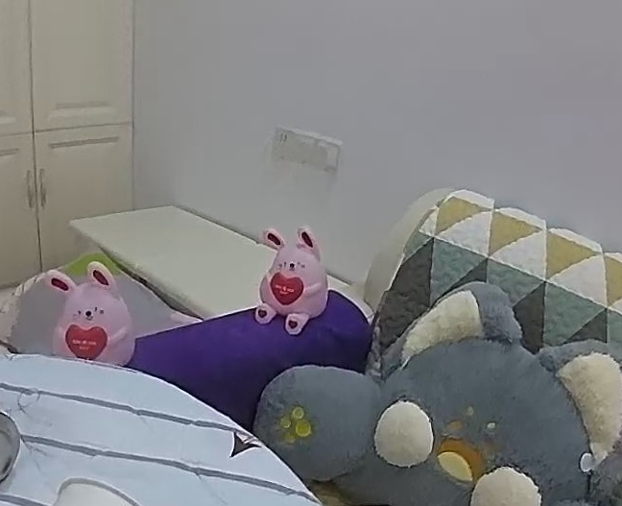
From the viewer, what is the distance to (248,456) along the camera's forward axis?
1.391ft

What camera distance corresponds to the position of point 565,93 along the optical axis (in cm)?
97.9

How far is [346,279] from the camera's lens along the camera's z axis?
1.462 meters

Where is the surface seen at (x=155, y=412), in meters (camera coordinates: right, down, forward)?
(-0.126, 0.129, 0.458)

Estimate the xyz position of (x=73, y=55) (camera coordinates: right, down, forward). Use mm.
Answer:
(-794, -744, 1930)

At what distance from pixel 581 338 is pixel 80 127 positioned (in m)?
1.814

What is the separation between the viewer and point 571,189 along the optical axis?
3.278ft

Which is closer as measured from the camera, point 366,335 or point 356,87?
point 366,335

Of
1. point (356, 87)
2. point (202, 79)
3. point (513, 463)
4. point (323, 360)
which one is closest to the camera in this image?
point (513, 463)

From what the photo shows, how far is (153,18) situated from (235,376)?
5.048 feet

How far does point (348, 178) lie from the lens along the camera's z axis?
141.1cm

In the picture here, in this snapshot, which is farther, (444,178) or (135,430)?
(444,178)

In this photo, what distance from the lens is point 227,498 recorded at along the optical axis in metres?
0.375

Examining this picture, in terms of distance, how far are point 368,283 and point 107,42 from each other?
4.839ft

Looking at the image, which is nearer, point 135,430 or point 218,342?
point 135,430

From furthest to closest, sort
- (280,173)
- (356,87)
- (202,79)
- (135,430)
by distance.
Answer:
(202,79)
(280,173)
(356,87)
(135,430)

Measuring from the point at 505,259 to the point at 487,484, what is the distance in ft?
1.247

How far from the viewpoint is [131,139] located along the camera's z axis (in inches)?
85.61

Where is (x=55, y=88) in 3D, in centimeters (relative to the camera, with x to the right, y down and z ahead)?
(-85.9, -61.9, 191.7)

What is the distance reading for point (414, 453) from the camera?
77.2 cm

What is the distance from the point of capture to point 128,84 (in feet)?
6.919

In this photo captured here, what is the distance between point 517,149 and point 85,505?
1.012m

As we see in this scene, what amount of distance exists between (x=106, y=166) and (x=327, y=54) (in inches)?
43.36
